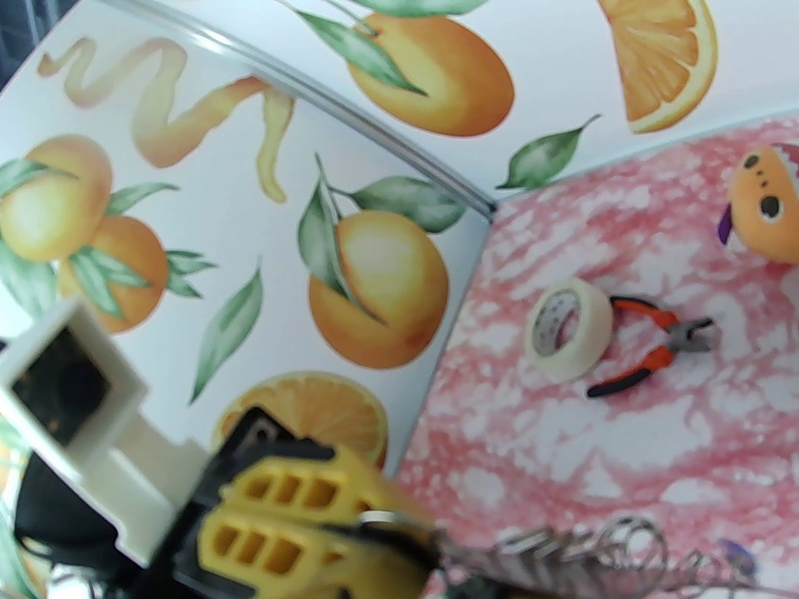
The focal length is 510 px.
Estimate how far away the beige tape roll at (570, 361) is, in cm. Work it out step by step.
Real span ≈ 11.3 cm
Edges: (537, 368), (600, 290)
Apparent span = √((600 − 537)² + (368 − 290)²) = 100 px
Distance from the camera = focal length × real span / apparent span = 510 × 11.3 / 100 = 57.6 cm
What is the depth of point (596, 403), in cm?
52.0
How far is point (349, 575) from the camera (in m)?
0.097
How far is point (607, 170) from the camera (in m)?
0.666
